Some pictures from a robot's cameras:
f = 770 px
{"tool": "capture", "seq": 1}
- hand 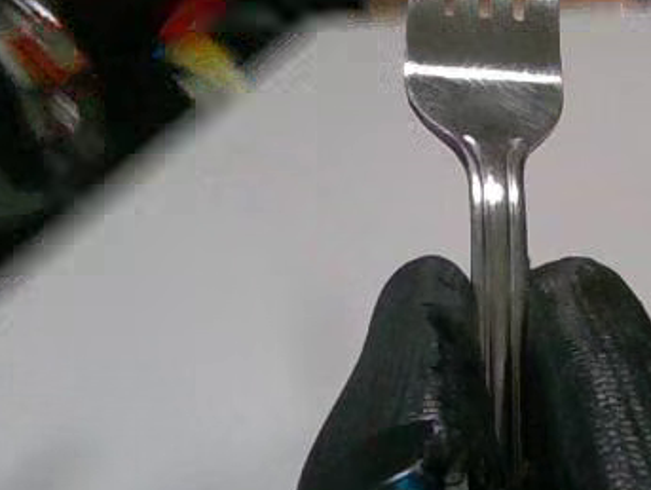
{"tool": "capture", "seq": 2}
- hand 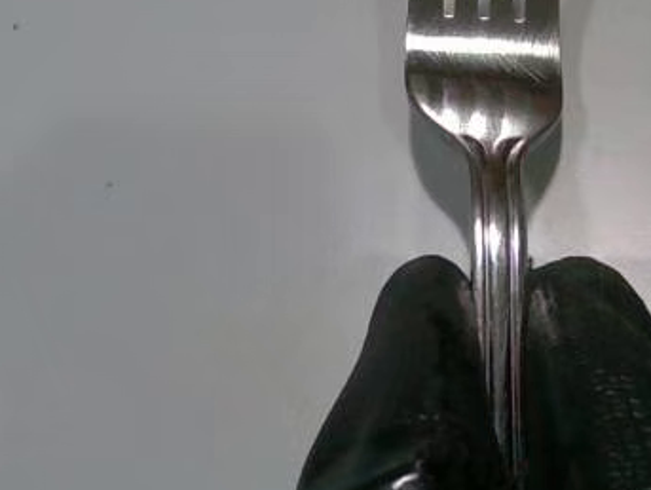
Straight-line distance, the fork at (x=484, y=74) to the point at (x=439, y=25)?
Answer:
1.1 cm
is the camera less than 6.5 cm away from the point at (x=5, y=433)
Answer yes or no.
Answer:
No
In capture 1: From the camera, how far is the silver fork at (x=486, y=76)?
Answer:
11.4 cm
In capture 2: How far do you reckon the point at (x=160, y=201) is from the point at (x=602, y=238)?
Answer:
7.1 cm
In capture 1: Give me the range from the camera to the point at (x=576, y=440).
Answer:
6.3 cm
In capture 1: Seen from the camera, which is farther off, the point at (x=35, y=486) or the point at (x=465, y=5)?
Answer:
The point at (x=35, y=486)
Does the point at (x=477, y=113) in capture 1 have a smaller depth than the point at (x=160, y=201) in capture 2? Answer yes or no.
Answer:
Yes
